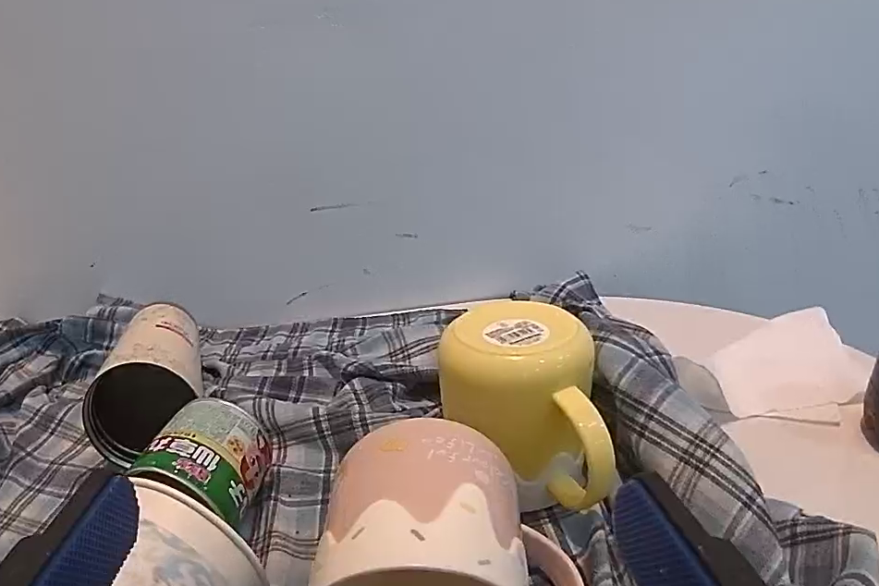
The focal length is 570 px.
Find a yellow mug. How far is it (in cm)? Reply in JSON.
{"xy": [518, 401], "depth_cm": 26.2}
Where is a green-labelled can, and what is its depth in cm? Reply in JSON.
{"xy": [208, 457], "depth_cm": 28.0}
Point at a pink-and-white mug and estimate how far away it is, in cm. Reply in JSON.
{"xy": [421, 572], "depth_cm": 16.7}
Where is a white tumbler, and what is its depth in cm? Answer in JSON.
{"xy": [148, 383], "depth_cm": 37.3}
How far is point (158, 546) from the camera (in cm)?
18.6
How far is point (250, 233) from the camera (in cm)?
54.7
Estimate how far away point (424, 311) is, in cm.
55.3
